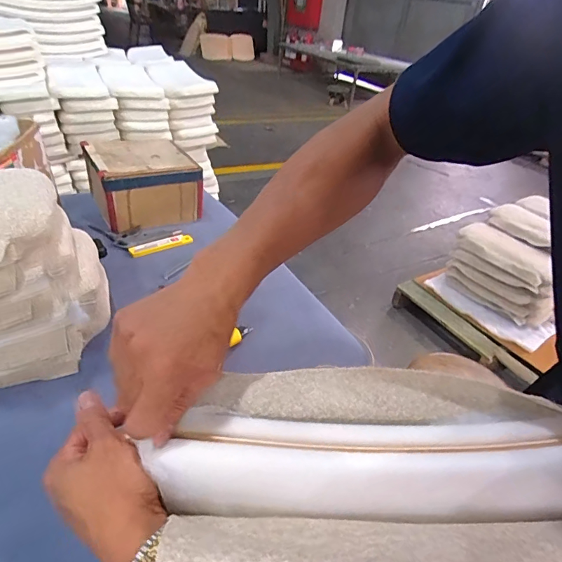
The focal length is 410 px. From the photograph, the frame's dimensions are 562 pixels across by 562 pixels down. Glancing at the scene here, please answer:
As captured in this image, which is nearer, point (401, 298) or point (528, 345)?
point (528, 345)

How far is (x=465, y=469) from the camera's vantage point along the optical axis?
0.940 feet

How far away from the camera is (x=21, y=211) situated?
1.571ft

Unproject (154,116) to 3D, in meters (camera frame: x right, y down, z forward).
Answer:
(-0.569, -0.739, 1.831)

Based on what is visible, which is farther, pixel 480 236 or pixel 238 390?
pixel 480 236

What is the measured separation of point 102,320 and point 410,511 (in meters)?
0.47

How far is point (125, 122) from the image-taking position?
5.902 ft

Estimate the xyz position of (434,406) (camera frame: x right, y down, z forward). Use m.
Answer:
(0.130, 0.106, 0.345)

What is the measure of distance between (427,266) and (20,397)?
229.7 centimetres

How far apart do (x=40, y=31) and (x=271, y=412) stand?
238.0 centimetres

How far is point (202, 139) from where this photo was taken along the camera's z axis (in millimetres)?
2028

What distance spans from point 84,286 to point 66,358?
0.326 ft

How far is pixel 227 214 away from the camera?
992 mm

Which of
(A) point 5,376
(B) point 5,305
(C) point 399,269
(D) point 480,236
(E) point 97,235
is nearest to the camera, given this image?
(B) point 5,305

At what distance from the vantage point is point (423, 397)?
13.73 inches

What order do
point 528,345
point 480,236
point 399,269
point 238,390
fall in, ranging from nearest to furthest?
point 238,390
point 528,345
point 480,236
point 399,269

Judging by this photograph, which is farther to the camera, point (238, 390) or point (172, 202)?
point (172, 202)

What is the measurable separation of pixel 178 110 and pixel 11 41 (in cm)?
67.1

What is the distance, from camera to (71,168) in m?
1.86

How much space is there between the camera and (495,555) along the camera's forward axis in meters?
0.26

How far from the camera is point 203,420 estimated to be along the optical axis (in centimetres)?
31.7

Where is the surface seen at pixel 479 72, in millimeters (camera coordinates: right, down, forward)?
(144, -151, 295)

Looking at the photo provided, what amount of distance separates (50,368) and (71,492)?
0.33m
